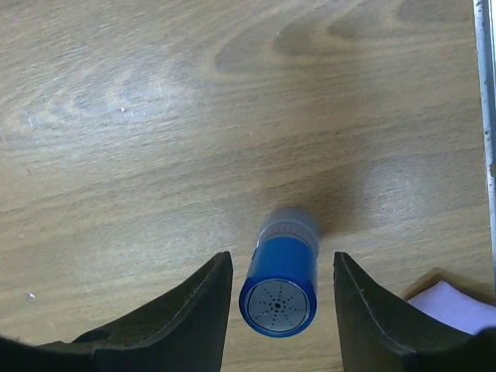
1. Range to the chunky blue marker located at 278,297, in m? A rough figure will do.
Around 0.13 m.
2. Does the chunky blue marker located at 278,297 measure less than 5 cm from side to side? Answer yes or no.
Yes.
